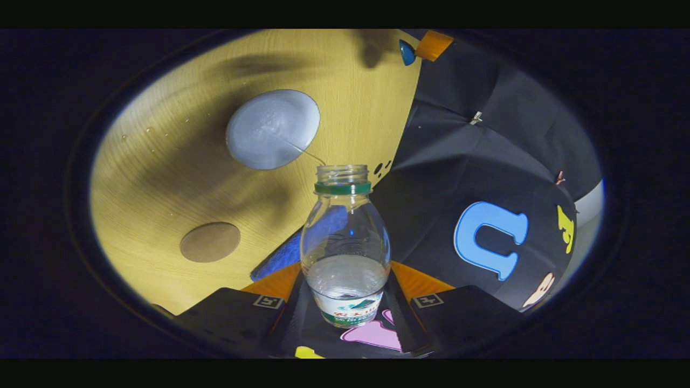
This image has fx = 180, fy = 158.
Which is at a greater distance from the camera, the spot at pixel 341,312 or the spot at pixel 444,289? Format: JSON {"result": "spot at pixel 341,312"}
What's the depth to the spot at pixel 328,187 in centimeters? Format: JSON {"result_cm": 9.8}
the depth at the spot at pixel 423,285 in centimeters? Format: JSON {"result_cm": 9.5}
